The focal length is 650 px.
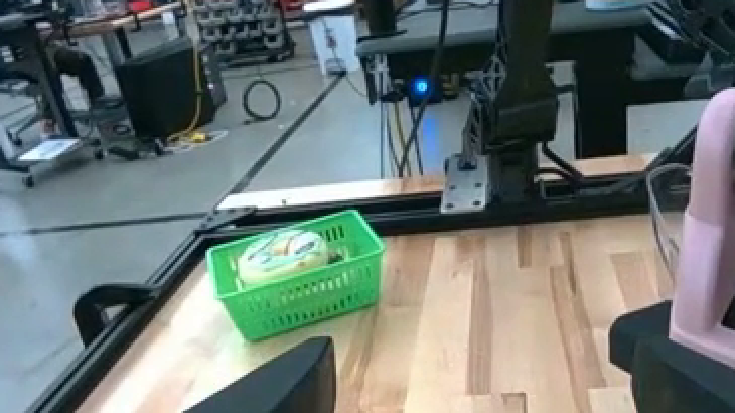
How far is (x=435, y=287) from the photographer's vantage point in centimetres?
61.4

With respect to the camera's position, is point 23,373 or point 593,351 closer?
point 593,351

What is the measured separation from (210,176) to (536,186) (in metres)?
3.24

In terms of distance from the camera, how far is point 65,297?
2722 millimetres

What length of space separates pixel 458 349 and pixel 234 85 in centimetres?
528.8

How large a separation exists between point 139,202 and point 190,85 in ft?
4.16

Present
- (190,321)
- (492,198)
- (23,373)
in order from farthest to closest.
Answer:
(23,373), (492,198), (190,321)

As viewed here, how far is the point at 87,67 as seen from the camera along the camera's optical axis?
14.533 feet

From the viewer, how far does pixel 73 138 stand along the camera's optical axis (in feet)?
14.68

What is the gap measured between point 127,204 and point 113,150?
0.96 metres

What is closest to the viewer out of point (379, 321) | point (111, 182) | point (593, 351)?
point (593, 351)

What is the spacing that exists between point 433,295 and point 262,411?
536 millimetres

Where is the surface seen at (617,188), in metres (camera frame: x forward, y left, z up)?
(0.692, -0.273, 0.020)

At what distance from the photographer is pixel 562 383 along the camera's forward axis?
455 millimetres

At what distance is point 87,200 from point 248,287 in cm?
355.0

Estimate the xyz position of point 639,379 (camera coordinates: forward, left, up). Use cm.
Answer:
(10.1, -4.4, -2.8)

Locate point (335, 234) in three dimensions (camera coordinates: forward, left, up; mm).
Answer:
(651, 30, -29)

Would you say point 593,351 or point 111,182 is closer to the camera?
point 593,351

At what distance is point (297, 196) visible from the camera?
881 mm

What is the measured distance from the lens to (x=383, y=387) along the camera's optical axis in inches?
19.35

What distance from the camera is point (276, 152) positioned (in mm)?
3911

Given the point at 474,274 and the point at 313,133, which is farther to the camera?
the point at 313,133

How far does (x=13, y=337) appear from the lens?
249.5cm
